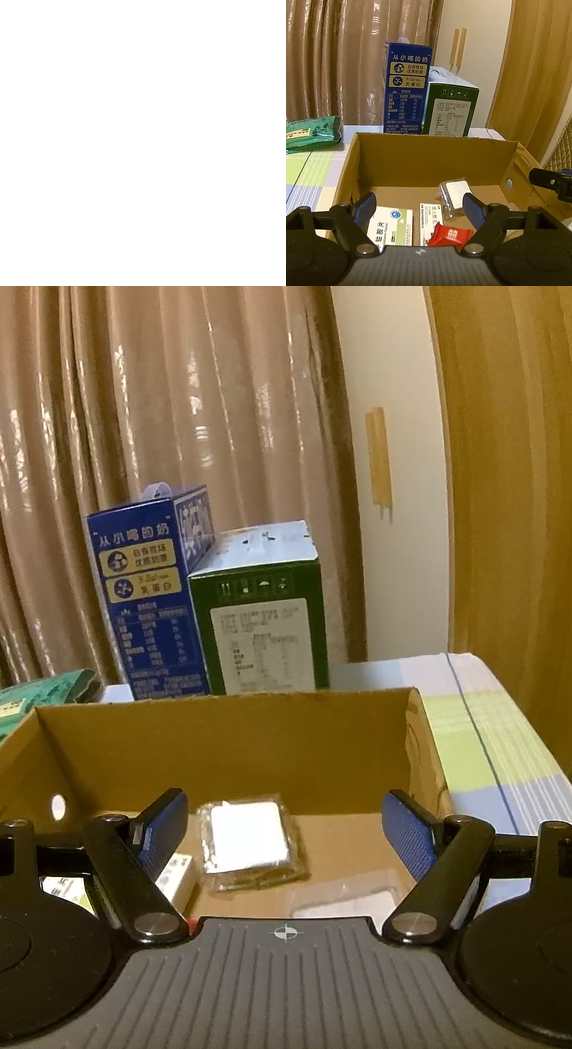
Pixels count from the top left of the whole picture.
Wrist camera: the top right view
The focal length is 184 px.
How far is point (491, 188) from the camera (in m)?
0.410
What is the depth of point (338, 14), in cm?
91.7
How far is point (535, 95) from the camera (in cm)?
65.5
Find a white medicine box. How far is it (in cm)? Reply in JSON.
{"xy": [391, 225], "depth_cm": 27.3}
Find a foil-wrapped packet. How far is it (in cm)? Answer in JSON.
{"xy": [452, 199], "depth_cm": 32.8}
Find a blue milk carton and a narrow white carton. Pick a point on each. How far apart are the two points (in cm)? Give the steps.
Blue milk carton: pixel (407, 90), depth ≈ 37.6 cm
Narrow white carton: pixel (430, 215), depth ≈ 29.8 cm
Offset in the image plane ≈ 24.4 cm
Depth offset = 37.6 - 29.8 = 7.8 cm
Straight-line distance = √(offset in the image plane² + depth offset²) = √(24.4² + 7.8²) = 25.6 cm
